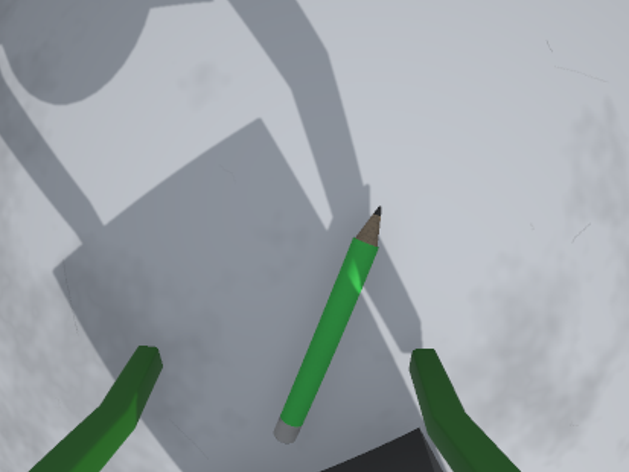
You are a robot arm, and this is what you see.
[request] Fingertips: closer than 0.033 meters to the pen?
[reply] Yes.
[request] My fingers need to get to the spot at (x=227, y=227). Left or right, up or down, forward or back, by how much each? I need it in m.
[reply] left: 0.018, then up: 0.038, then forward: 0.022
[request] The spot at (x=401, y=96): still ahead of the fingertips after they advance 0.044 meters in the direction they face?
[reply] No.
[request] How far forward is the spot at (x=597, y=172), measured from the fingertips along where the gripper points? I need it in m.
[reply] 0.021
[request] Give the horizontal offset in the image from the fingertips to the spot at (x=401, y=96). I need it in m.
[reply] right: 0.038
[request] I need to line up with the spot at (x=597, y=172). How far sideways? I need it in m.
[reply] right: 0.115
